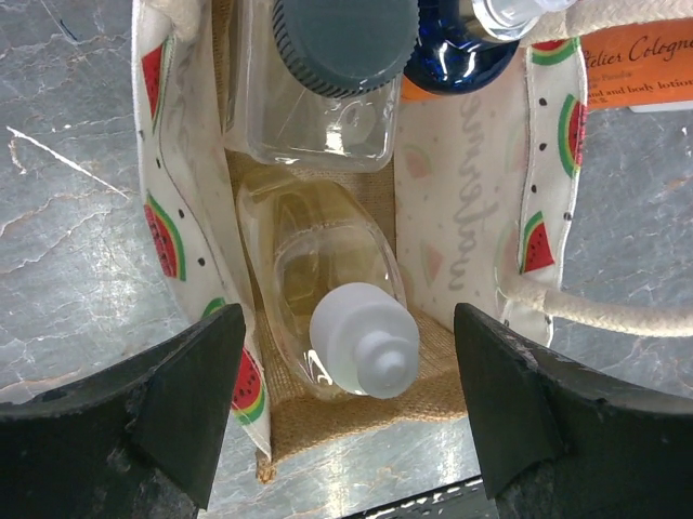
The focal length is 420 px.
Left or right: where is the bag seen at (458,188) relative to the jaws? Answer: Right.
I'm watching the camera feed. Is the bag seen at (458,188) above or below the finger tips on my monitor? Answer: Above.
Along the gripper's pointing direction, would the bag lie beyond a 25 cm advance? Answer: No.
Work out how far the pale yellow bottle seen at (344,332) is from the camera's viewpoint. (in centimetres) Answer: 11.9 cm.
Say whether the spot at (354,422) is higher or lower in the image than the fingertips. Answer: Lower.
